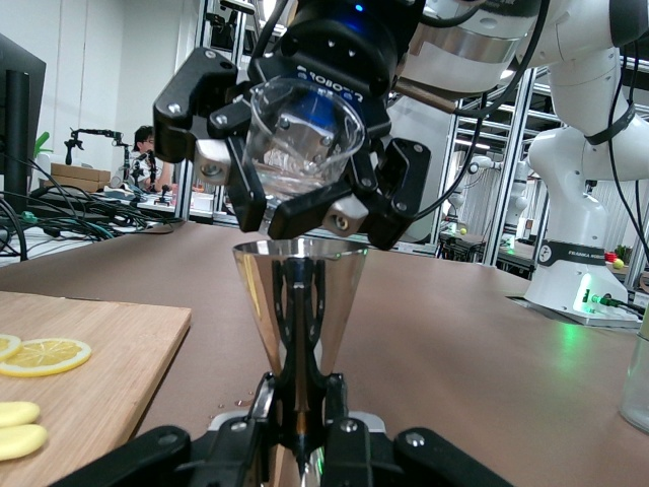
How far is point (184, 317) from me, looking through this camera? Answer in centimeters. Just the number.
41.6
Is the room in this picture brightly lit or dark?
Brightly lit
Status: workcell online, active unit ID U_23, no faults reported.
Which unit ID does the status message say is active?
U_23
am i right that point (619, 155) is further from camera than the cup at (301, 295)
Return a boolean.
true
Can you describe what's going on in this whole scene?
A black robotic hand holds a small clear cup over a shiny metal vessel, which is gripped by black fingers at the bottom of the view. They are above a brown tabletop with a wooden board of lemon slices on the left. Behind them are white robot arms, metal framing, tangled cables and a person in the background.
distance point (272, 300) and the cup at (301, 295)
Answer in centimeters. Just the number.
1.0
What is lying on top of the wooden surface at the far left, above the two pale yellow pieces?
Lemon slices
Tell me how far it is between point (144, 415) and point (184, 317). Answer in centimeters. Just the number.
15.6
